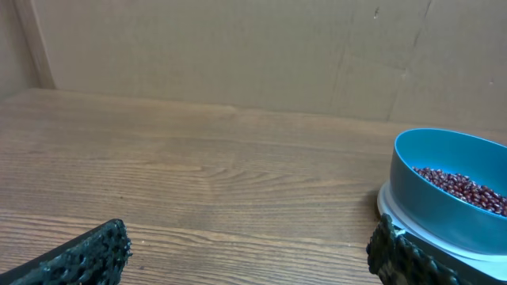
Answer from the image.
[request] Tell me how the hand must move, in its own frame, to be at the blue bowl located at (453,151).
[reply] Right: 0.270 m, down: 0.090 m and forward: 0.235 m
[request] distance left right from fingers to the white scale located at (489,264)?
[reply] Right: 0.231 m
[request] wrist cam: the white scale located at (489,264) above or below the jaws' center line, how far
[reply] Down: 0.145 m
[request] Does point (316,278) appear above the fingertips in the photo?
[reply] No
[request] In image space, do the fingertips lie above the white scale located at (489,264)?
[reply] Yes
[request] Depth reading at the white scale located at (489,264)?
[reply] About 0.251 m
